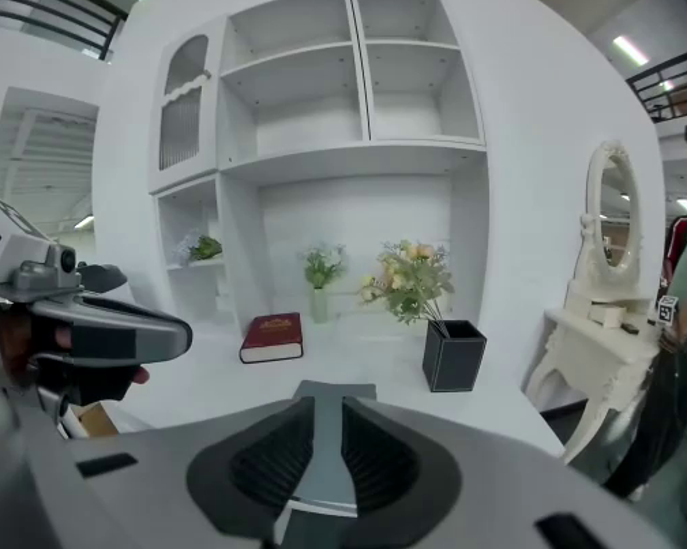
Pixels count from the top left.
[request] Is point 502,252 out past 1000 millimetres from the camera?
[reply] No
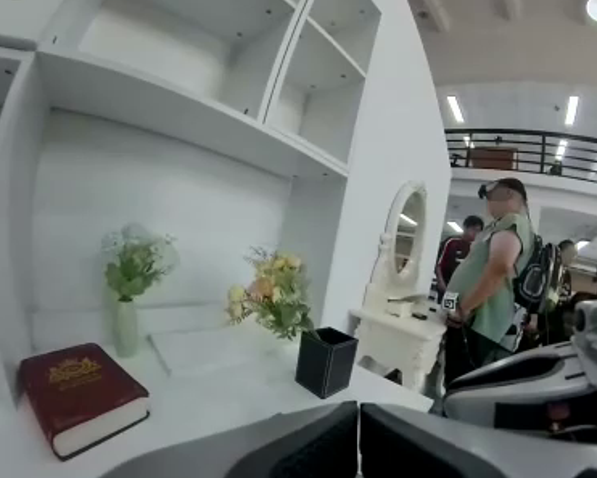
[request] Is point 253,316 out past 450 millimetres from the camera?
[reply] Yes
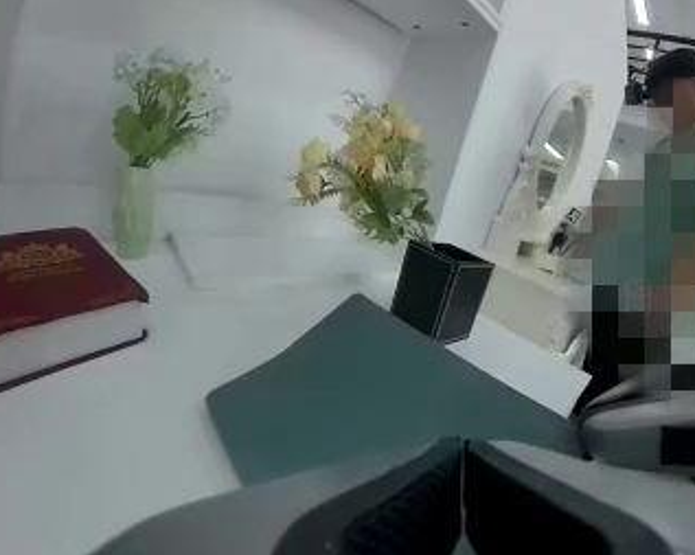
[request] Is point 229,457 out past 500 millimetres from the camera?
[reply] No
